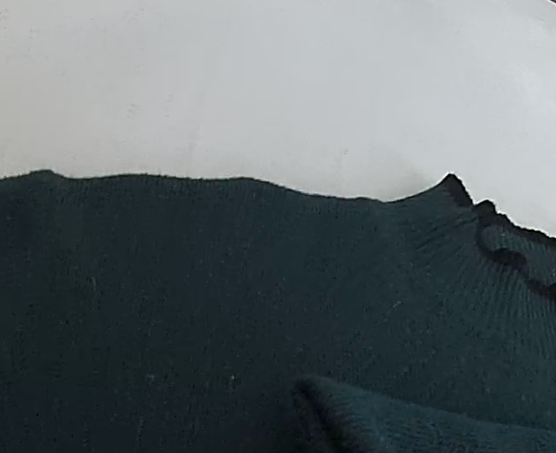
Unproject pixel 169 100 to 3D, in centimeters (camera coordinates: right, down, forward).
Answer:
(-5.0, -5.8, 23.3)

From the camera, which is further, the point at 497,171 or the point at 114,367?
the point at 497,171

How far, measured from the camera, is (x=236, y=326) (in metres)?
0.140

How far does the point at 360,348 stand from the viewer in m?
0.149

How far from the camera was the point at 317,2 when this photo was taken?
40.1cm

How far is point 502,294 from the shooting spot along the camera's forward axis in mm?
187

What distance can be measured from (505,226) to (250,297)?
13.3 cm

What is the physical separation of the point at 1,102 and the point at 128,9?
0.122 meters

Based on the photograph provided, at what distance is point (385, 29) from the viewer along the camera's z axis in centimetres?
40.1

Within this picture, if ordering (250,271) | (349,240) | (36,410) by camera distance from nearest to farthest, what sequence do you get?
(36,410), (250,271), (349,240)

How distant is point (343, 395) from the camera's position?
0.124 m

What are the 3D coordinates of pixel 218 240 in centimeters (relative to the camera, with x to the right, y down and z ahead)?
(-1.8, 0.4, 15.9)

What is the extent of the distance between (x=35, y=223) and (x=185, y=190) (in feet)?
0.161

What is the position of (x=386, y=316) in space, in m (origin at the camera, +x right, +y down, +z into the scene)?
(0.033, 0.028, 0.160)

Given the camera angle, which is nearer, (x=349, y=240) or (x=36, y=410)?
(x=36, y=410)

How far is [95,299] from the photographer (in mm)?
131

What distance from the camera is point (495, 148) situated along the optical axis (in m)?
0.307

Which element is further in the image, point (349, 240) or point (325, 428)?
point (349, 240)

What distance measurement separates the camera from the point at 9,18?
0.263 meters

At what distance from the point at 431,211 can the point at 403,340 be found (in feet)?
0.237

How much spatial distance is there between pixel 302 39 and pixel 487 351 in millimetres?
239

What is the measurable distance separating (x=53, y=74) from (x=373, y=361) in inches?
7.65

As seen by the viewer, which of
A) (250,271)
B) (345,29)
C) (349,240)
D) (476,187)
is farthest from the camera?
(345,29)
